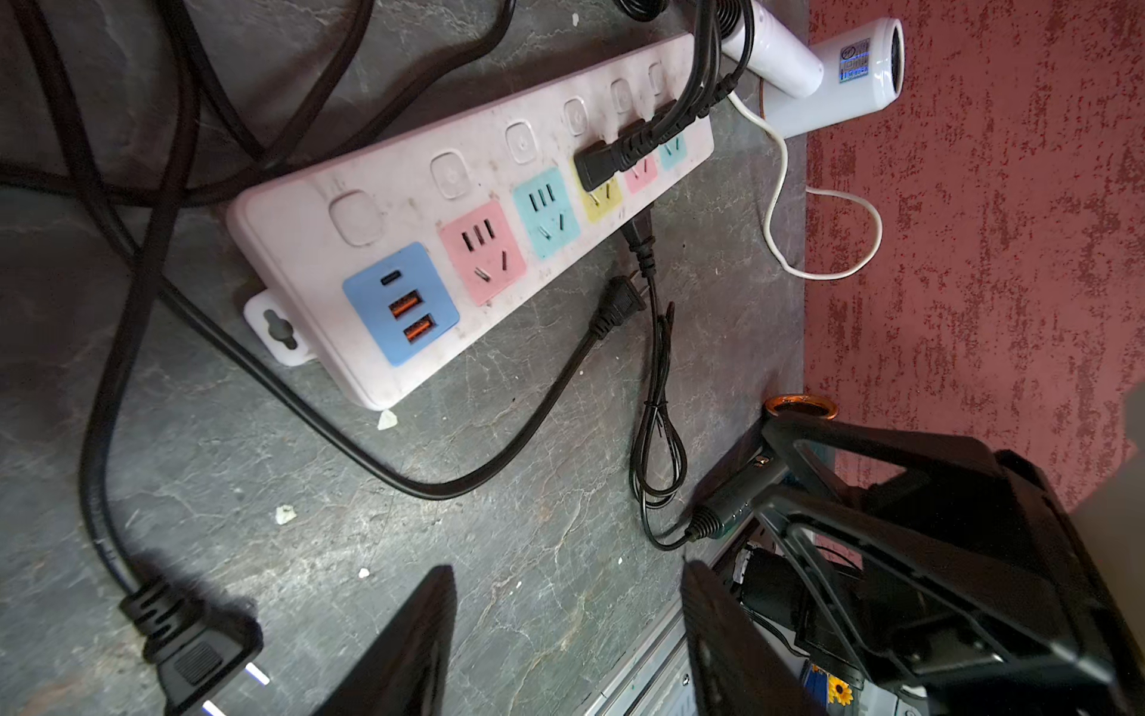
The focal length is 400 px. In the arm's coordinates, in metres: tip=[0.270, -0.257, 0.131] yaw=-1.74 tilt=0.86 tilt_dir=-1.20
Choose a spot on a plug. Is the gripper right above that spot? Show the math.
Plug: pixel (204, 645)
Where the gripper would land: (383, 465)
Offset right in the image ~ -0.061 m
Offset up in the image ~ -0.039 m
Image right, in the arm's axes = (cos(yaw), sin(yaw)) = (cos(-1.74), sin(-1.74)) = (-0.168, -0.986)
Image up, in the arm's axes = (-sin(yaw), cos(yaw)) = (0.986, -0.168)
Move = offset right * image right + offset up * image up = -0.061 * (-0.168, -0.986) + (-0.039) * (0.986, -0.168) = (-0.028, 0.067) m
New position = tip + move = (0.270, -0.257) + (-0.028, 0.067) = (0.242, -0.190) m
Length of the move = sqrt((-0.028)**2 + 0.067**2) = 0.073 m
Lined up (within 0.02 m)? 0.073 >= 0.02, so no
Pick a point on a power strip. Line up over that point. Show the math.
Power strip: pixel (399, 244)
Where the gripper would land: (383, 465)
Offset right in the image ~ -0.001 m
Offset up in the image ~ 0.086 m
Image right, in the arm's axes = (cos(yaw), sin(yaw)) = (cos(-1.74), sin(-1.74)) = (-0.168, -0.986)
Image up, in the arm's axes = (-sin(yaw), cos(yaw)) = (0.986, -0.168)
Move = offset right * image right + offset up * image up = -0.001 * (-0.168, -0.986) + 0.086 * (0.986, -0.168) = (0.085, -0.013) m
New position = tip + move = (0.270, -0.257) + (0.085, -0.013) = (0.355, -0.270) m
Length of the move = sqrt(0.085**2 + (-0.013)**2) = 0.086 m
Lined up before moving (within 0.02 m)? 0.086 >= 0.02, so no
